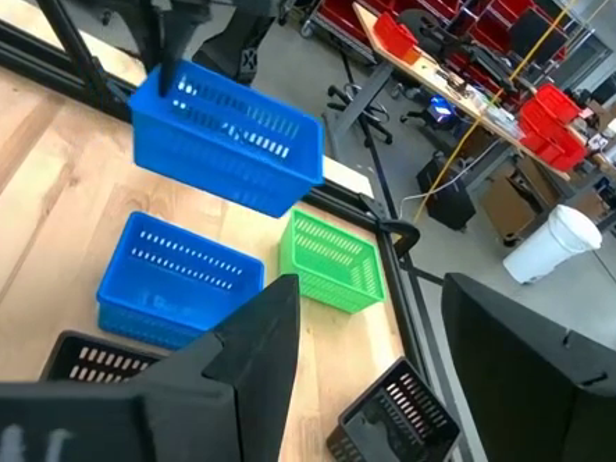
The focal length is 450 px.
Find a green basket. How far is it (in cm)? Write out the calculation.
Pixel: (327, 255)
Edge pixels: (280, 244), (383, 287)
Size in the image = √((383 - 280)² + (287 - 244)²) = 112 px
Real size ≈ 15.3 cm
Depth = focal length × real size / size in the image = 450 × 15.3 / 112 = 61.5 cm
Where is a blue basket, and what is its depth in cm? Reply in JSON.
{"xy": [228, 149], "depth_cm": 31.3}
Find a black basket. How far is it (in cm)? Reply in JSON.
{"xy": [398, 426], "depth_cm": 53.0}
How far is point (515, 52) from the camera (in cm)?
358.5
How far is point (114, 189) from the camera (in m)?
0.532
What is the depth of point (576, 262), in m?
3.674
